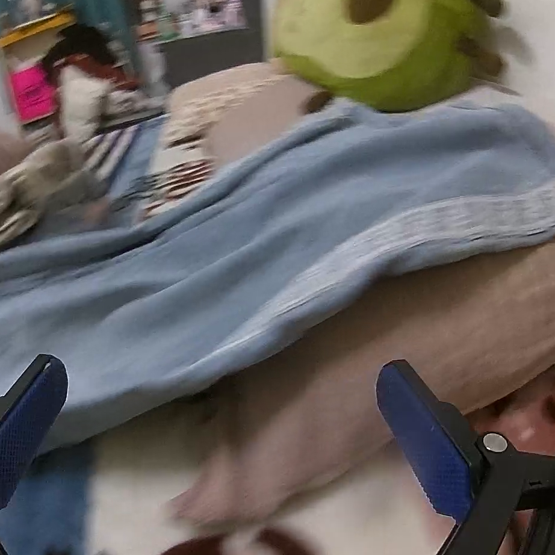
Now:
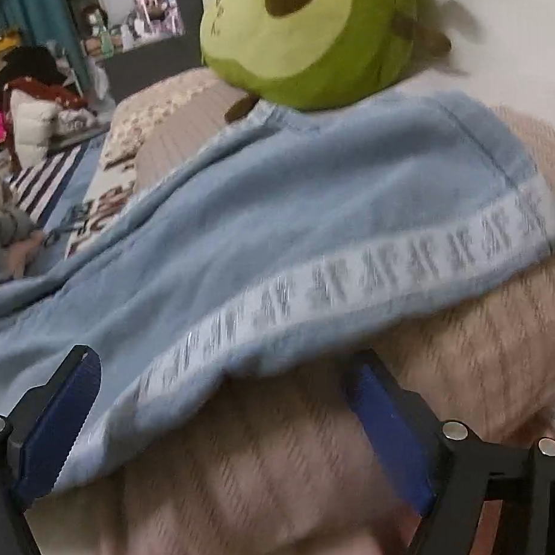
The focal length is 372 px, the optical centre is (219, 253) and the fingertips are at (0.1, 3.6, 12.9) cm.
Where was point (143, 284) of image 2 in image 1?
[259, 230]
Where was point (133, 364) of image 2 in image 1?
[264, 288]
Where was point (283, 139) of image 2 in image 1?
[367, 129]
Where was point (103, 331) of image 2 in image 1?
[224, 267]
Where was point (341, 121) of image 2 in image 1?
[419, 119]
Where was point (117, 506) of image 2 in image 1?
[234, 414]
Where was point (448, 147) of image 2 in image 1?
[509, 144]
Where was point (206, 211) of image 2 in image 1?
[317, 176]
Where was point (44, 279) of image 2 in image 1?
[136, 230]
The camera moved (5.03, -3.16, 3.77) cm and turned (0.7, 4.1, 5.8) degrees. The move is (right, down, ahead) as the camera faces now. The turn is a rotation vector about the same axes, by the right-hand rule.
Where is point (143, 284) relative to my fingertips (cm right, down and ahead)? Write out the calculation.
Match in image 1: (259, 230)
Lens distortion: small
With the camera's turn undone = (259, 230) rotated by (-0.7, -4.1, -5.8) degrees = (230, 232)
Shift in x = 230 − 143 = 87 px
Pixels from centre = 230 − 219 = 11 px
Depth = (focal length × move right − pixels from centre × move ahead) / shift = (372 × 5.03 − 11 × 3.77) / 87 = (1871.16 − 41.47) / 87 = 1829.69 / 87 = 21.0 cm
Right of the camera = (x − centre x) × depth / focal length = (143 − 219) × 21.0 / 372 = -4.3 cm
Down from the camera = (y − centre y) × depth / focal length = (284 − 253) × 21.0 / 372 = 1.8 cm
Offset = (right, down, depth) − fingertips = (-4.3, 1.8, 21.0) − (0.1, 3.6, 12.9) = (-4.4, -1.8, 8.1) cm
If I closed now, would that point be between the fingertips? no
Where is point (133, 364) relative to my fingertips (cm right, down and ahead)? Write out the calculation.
Match in image 1: (264, 288)
Lens distortion: small
With the camera's turn undone = (264, 288) rotated by (-0.7, -4.1, -5.8) degrees = (241, 289)
Shift in x = 241 − 133 = 108 px
Pixels from centre = 241 − 219 = 22 px
Depth = (focal length × move right − pixels from centre × move ahead) / shift = (372 × 5.03 − 22 × 3.77) / 108 = (1871.16 − 82.94) / 108 = 1788.22 / 108 = 16.6 cm
Right of the camera ≈ -4.0 cm
Down from the camera ≈ 5.2 cm
Offset = (right, down, depth) − fingertips = (-4.0, 5.2, 16.6) − (0.1, 3.6, 12.9) = (-4.1, 1.6, 3.7) cm
If I closed now, would that point be between the fingertips? no
